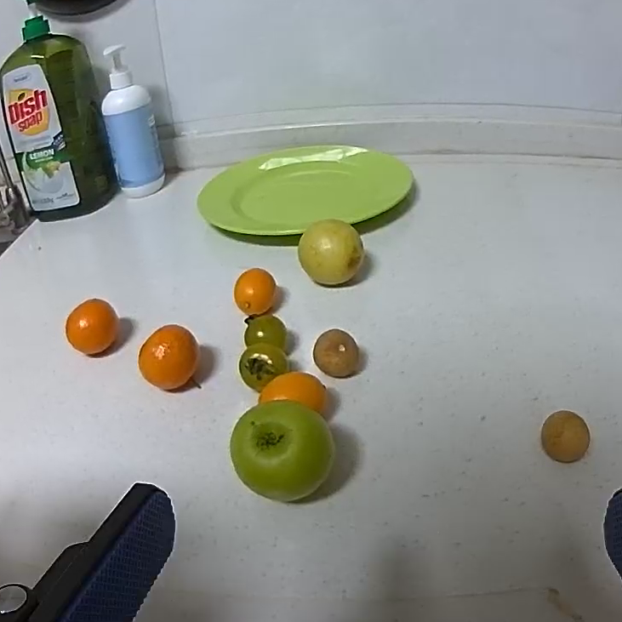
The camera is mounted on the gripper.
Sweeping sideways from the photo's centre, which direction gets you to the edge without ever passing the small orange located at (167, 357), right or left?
right
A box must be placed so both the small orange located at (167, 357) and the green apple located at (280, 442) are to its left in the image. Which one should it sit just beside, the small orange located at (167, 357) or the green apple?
the green apple
